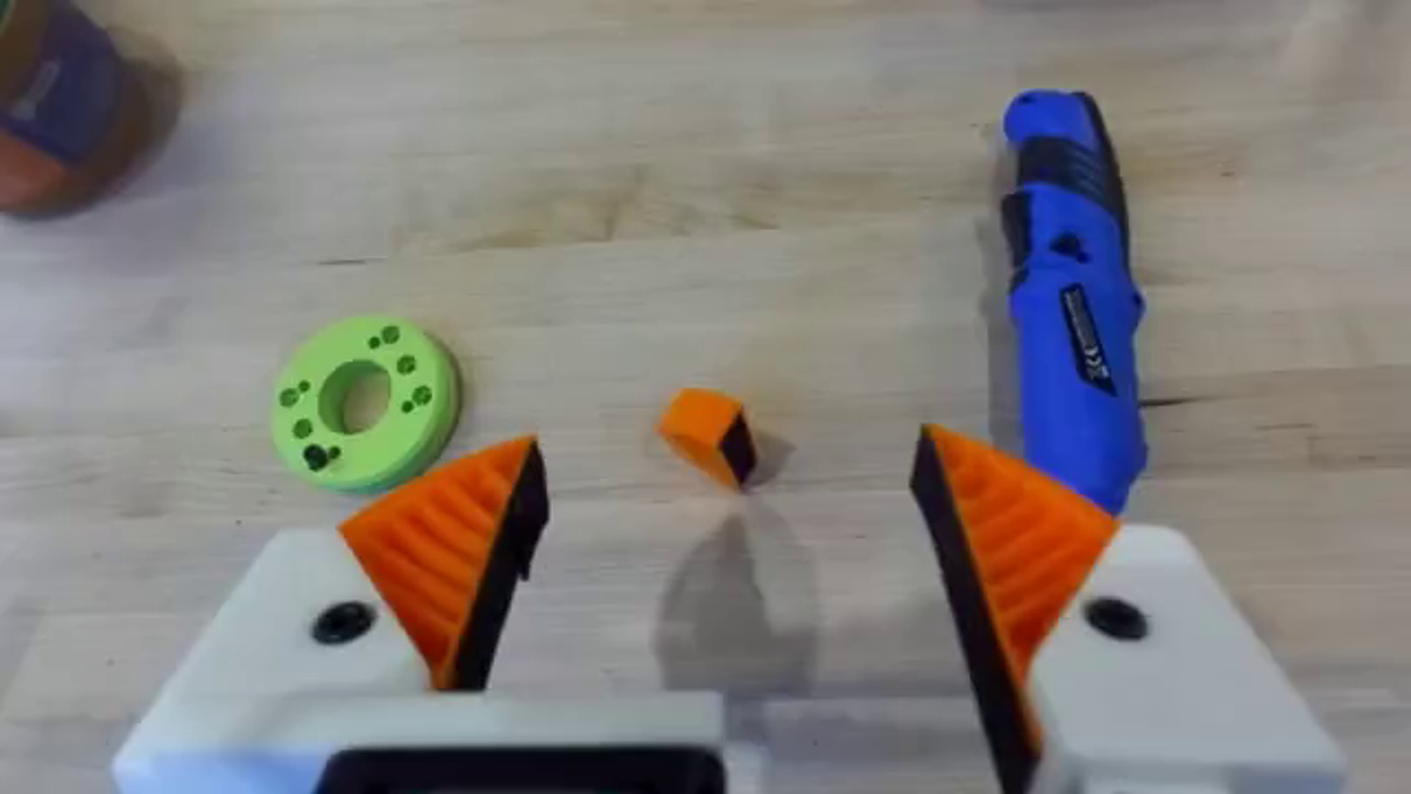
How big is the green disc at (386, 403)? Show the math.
Actual size ≈ 9.2 cm
Edges: (272, 403), (457, 403)
Size in pixels = 457 - 272 = 185 px
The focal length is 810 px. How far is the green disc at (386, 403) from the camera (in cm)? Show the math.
Distance from the camera = focal length · actual size / size in pixels = 810 · 9.2 / 185 = 40.3 cm
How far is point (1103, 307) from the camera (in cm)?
34.5
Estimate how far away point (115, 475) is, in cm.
41.7
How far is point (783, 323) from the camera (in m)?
0.403
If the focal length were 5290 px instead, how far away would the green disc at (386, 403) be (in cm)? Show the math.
Distance from the camera = focal length · actual size / size in pixels = 5290 · 9.2 / 185 = 263.1 cm
